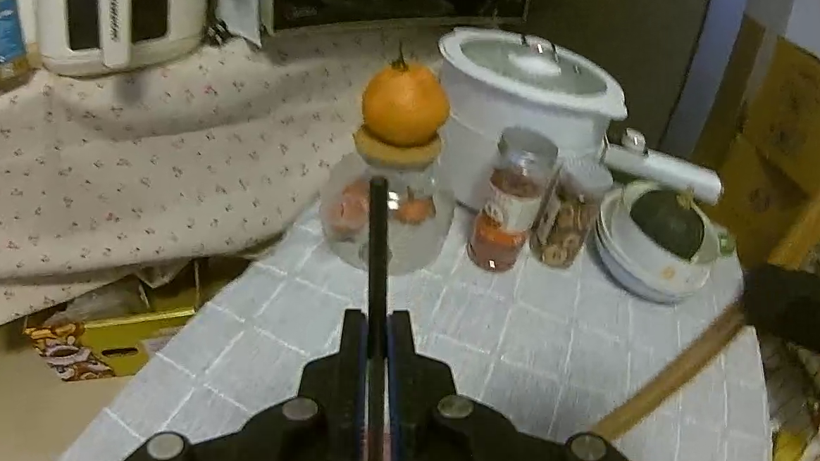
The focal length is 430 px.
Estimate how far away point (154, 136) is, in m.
0.497
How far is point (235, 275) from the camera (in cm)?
62.9
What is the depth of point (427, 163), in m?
0.398
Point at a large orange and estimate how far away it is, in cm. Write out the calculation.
Pixel: (404, 97)
Edges: (379, 138), (430, 70)
Span in pixels = √((430 − 379)² + (138 − 70)²) = 85 px
Real span ≈ 7.6 cm
Distance from the camera = focal length × real span ÷ span in pixels = 430 × 7.6 ÷ 85 = 38.4 cm
